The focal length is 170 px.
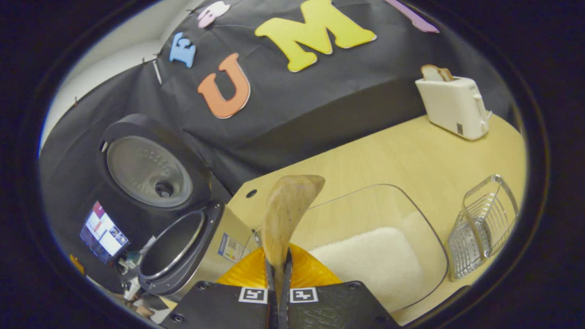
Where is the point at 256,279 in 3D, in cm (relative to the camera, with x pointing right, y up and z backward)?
(-2.0, -7.7, -7.6)

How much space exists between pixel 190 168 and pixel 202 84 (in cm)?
68.6

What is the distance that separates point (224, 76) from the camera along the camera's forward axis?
0.61 m

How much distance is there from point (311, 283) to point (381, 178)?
35.1cm

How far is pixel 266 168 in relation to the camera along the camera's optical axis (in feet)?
2.70

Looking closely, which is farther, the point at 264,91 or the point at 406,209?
the point at 264,91

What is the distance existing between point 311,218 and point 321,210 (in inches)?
1.24

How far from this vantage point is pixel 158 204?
0.934 feet

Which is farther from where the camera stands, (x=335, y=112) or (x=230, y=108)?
(x=230, y=108)

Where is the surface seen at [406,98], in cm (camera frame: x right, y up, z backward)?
(39.7, 27.5, -44.3)

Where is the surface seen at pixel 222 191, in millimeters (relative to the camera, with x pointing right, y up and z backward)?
(-472, -199, -1051)

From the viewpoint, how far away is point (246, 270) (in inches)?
3.37

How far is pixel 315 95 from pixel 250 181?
53.1cm

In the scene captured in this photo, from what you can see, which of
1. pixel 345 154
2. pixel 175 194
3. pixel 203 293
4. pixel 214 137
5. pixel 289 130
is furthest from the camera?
pixel 214 137

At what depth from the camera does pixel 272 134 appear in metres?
0.70

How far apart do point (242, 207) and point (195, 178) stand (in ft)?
1.22

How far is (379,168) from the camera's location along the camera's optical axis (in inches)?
15.56

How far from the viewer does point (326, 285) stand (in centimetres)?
6.4

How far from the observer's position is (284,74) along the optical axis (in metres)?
0.53

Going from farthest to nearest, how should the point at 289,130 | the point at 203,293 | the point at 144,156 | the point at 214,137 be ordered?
1. the point at 214,137
2. the point at 289,130
3. the point at 144,156
4. the point at 203,293

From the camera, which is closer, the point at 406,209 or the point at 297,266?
the point at 297,266

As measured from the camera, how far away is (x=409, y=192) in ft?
0.89

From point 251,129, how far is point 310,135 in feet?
0.84
